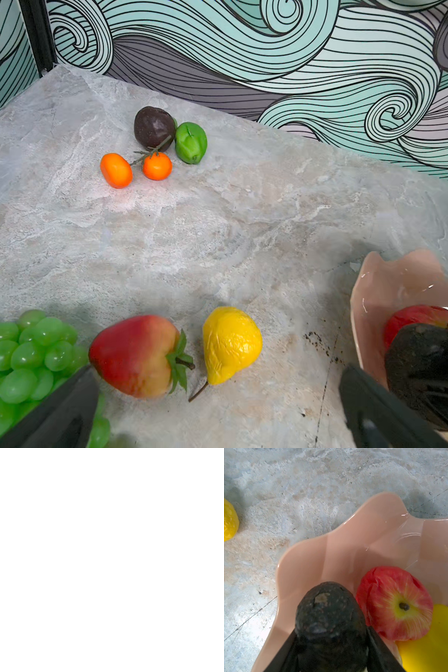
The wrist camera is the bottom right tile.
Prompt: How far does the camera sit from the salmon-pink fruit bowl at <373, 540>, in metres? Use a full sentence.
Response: The z-distance from the camera to the salmon-pink fruit bowl at <373, 540> is 0.150 metres.

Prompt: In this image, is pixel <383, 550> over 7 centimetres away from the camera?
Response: yes

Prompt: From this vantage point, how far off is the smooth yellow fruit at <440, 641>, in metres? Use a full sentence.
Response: From where the picture was taken, the smooth yellow fruit at <440, 641> is about 0.126 metres away.

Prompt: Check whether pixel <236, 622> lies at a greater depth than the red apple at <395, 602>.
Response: yes

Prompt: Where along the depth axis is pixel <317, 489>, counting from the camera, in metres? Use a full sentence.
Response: In camera coordinates, pixel <317, 489> has a depth of 0.173 metres.

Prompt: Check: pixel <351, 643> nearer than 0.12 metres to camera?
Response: yes

